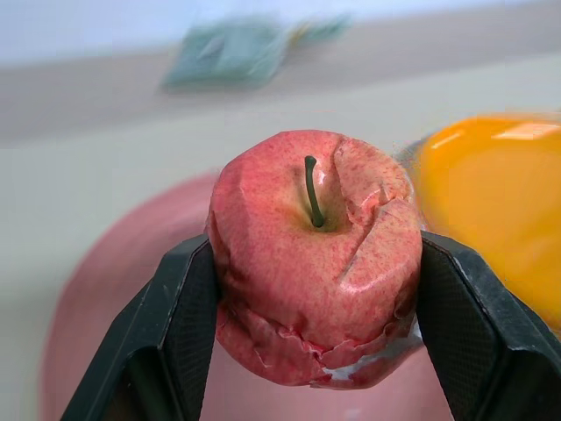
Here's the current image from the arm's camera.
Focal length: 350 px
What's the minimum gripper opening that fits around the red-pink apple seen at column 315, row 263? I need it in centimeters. 5.1 cm
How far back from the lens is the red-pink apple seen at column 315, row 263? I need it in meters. 0.075 m
